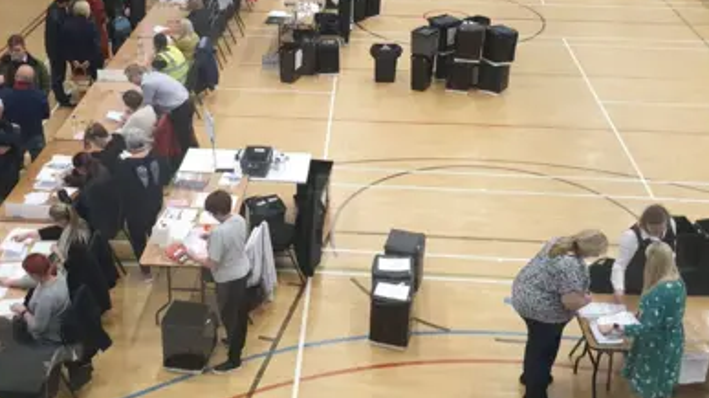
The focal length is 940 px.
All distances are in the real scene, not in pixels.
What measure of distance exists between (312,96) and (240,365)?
21.0ft

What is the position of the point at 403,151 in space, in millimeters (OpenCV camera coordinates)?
(619, -599, 11918)

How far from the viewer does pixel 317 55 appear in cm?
1437

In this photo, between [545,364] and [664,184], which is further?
[664,184]

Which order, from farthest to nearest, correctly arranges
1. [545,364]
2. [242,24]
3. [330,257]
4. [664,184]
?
[242,24] > [664,184] > [330,257] > [545,364]

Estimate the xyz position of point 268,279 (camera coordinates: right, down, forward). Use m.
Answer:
(-0.78, 0.73, 8.44)

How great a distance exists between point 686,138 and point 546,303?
22.0 feet

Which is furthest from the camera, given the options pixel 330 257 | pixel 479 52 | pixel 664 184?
pixel 479 52

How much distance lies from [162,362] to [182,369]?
0.21 meters

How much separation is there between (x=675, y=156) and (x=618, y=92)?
2.27 metres

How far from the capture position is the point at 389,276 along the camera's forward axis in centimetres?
835

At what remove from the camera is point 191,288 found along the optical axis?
29.1ft

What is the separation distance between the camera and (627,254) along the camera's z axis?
24.2 feet

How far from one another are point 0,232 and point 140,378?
185 centimetres

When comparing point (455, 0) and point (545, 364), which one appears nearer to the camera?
point (545, 364)

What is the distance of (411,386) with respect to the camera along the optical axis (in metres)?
7.75

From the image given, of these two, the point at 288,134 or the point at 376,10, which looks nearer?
the point at 288,134

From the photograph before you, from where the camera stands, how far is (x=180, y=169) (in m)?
9.53

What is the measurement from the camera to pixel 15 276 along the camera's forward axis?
7391 millimetres

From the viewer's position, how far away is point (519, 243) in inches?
390

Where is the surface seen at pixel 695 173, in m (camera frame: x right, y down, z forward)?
(4.12, -0.31, 11.60)

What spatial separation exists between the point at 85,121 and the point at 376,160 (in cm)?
354

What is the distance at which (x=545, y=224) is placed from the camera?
10274 mm
